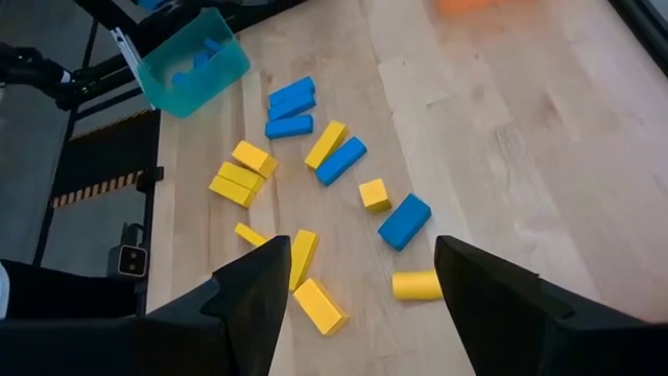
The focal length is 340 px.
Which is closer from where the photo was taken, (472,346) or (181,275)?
(472,346)

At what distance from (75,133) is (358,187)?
2.47m

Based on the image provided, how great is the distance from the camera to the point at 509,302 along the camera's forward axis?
0.07m

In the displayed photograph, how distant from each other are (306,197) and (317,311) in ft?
0.52

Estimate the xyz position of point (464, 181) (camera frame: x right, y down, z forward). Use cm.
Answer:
(15.7, -1.0, 40.7)

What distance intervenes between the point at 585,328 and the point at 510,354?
21 mm

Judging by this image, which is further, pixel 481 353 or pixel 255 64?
pixel 255 64

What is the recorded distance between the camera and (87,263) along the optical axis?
66.62 inches

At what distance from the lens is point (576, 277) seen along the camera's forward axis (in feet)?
1.10

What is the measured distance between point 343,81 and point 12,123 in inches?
123.87

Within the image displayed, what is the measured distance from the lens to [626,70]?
1.285ft

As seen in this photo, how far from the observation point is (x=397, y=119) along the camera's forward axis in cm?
47.0

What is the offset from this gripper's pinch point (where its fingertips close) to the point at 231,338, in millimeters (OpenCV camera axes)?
(-29, 8, -50)

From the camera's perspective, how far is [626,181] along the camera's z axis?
35.1 centimetres

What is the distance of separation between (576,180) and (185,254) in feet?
1.71

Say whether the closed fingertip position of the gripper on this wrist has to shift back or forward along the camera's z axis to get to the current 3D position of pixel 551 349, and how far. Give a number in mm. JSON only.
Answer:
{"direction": "back", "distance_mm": 51}

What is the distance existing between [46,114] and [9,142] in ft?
1.12

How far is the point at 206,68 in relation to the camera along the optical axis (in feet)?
1.87

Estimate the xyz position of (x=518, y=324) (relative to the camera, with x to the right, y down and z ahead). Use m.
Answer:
(0.037, 0.027, 0.067)

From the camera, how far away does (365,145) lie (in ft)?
1.54

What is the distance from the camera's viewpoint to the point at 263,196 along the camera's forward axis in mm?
496

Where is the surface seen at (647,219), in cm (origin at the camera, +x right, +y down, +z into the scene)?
(31.1, 3.0, 33.2)

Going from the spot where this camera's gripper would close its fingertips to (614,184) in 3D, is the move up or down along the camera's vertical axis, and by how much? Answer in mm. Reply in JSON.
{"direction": "up", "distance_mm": 24}

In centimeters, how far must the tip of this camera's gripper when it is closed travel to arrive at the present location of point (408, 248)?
30.5

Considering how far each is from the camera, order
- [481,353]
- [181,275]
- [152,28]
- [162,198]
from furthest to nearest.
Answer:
[152,28] → [162,198] → [181,275] → [481,353]

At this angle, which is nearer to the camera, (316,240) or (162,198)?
(316,240)

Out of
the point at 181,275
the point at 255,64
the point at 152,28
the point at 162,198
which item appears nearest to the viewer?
the point at 181,275
